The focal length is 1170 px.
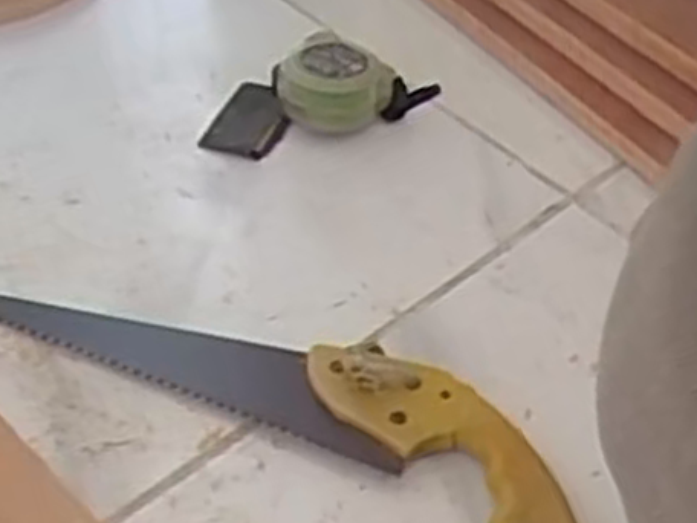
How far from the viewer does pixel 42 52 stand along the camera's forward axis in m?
0.79

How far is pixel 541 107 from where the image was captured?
778mm

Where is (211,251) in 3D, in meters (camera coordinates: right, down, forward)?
(-0.077, -0.005, 0.672)

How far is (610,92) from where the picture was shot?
29.00 inches

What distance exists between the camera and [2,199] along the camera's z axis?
0.71 m

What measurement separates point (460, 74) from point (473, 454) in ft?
1.00

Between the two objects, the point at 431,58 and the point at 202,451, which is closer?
the point at 202,451

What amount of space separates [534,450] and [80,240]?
28.9 cm

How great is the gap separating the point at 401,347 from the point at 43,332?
19.2cm

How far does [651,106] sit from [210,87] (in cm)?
28.5

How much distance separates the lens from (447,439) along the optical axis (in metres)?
0.58

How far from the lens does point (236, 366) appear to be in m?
0.62

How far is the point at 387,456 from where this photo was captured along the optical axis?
1.899ft

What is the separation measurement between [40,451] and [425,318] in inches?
8.45

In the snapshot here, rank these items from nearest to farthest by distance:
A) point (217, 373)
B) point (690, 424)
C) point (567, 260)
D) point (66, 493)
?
point (690, 424) → point (66, 493) → point (217, 373) → point (567, 260)

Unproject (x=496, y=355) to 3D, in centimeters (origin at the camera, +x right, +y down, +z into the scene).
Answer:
(8.0, 5.1, 63.0)

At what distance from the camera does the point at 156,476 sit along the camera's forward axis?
0.58 m

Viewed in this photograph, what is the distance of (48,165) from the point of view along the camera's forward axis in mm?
726

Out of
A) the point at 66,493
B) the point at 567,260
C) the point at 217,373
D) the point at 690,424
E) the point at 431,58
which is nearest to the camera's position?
the point at 690,424

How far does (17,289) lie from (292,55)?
222 millimetres

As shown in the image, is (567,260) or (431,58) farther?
(431,58)

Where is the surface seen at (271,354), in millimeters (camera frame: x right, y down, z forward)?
(-41, 50, 627)

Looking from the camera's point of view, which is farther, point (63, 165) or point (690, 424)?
point (63, 165)
